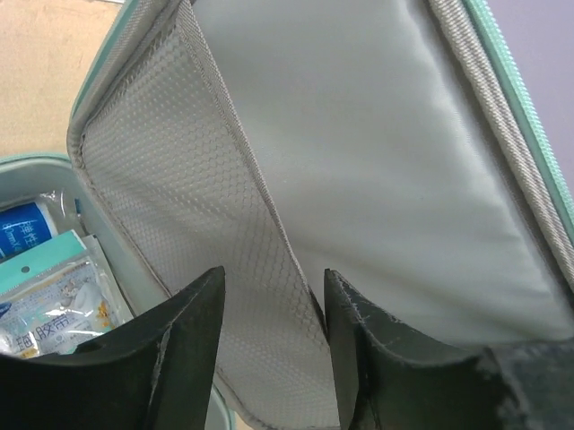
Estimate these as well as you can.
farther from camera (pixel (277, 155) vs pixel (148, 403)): Pixel (277, 155).
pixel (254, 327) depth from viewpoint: 19.7cm.
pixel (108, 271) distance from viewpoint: 27.3cm.
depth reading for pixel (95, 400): 5.2cm.
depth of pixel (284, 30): 11.8cm.
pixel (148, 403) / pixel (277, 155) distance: 10.5cm.
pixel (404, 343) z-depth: 7.3cm.
